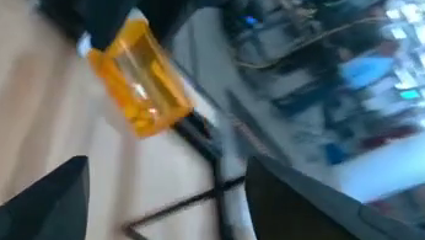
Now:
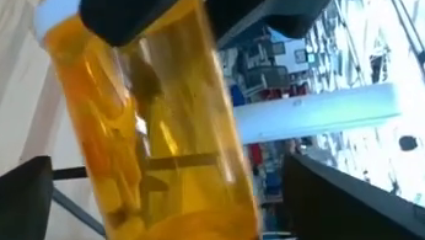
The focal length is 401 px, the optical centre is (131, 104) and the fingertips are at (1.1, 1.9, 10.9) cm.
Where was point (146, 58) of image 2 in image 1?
[133, 61]
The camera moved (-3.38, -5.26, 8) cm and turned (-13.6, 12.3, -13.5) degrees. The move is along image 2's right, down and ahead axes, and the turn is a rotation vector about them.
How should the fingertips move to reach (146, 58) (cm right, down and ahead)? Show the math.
Same point in image 1: (133, 61)
Lens distortion: small
Without the rotation = (133, 61) rotated by (13.6, -12.3, 13.5) degrees = (66, -50)
Disparity in y = -50 - 58 = -108 px
Pixels from centre = -50 - 104 = -154 px
Depth = (focal length · move down - pixels from centre · move ahead) / disparity = (401 · (-5.26) - (-154) · 8) / (-108) = (-2109.26 - (-1232)) / (-108) = -877.26 / (-108) = 8.1 cm
Right of the camera = (x - centre x) · depth / focal length = (146 - 131) · 8.1 / 401 = 0.3 cm
Down from the camera = (y - centre y) · depth / focal length = (58 - 104) · 8.1 / 401 = -0.9 cm
Offset = (right, down, depth) - fingertips = (0.3, -0.9, 8.1) - (1.1, 1.9, 10.9) = (-0.8, -2.8, -2.8) cm
Would closing now pinch that exact spot? no
